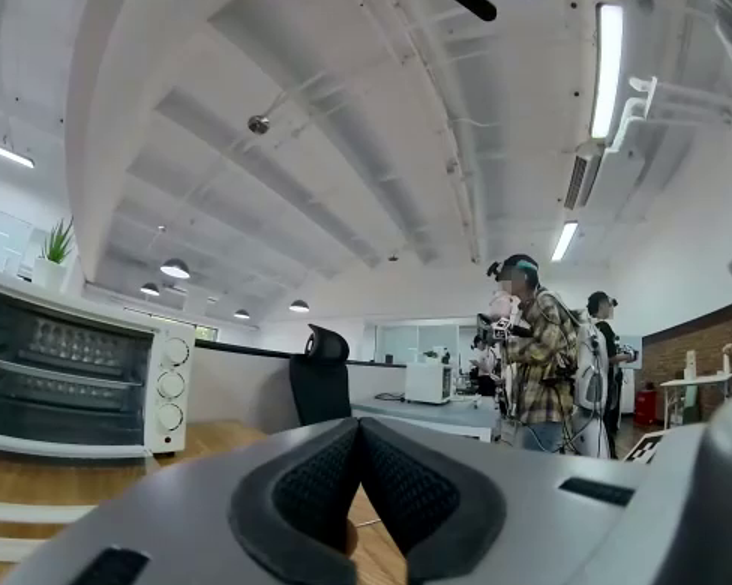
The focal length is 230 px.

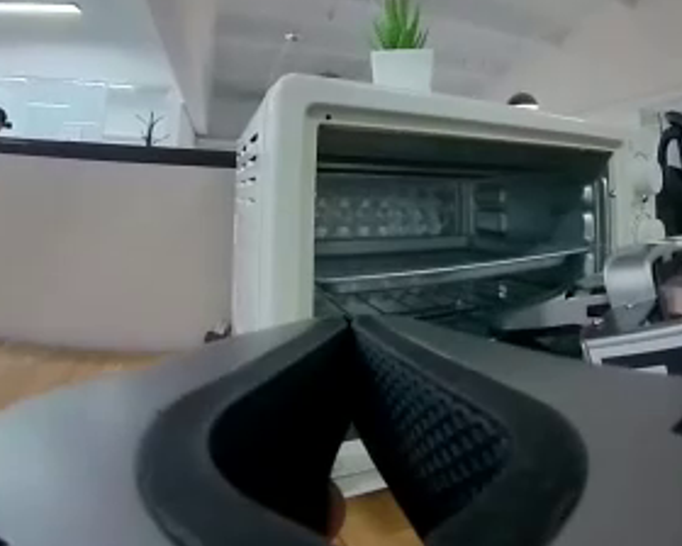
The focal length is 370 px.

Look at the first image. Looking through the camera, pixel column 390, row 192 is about 352 centimetres away.
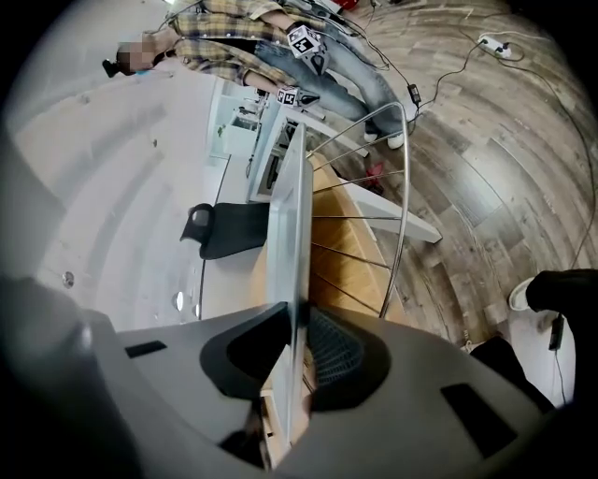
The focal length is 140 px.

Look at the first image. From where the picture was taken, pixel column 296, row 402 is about 72 centimetres away.
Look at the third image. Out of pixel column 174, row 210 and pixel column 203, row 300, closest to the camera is pixel column 203, row 300.
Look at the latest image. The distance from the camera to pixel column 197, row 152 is 373 centimetres.
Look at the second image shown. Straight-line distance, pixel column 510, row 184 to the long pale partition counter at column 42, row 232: 60 centimetres.
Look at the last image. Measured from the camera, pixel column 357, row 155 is 100 centimetres away.
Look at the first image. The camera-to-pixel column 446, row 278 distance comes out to 522 centimetres.
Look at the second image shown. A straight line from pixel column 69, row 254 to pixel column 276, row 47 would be 559 centimetres long.
